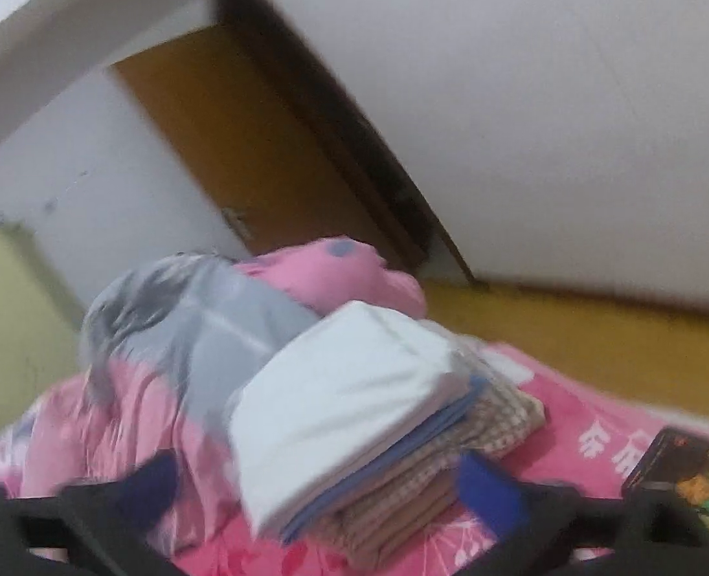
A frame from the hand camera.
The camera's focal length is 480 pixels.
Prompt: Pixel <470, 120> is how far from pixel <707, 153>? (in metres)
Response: 0.81m.

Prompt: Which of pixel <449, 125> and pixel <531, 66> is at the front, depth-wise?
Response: Pixel <531, 66>.

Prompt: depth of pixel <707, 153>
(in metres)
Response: 0.79m.

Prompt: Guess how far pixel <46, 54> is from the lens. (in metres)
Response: 2.28m.

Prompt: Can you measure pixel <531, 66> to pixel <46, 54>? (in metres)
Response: 2.75m.

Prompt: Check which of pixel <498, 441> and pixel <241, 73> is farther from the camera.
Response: Pixel <241, 73>.

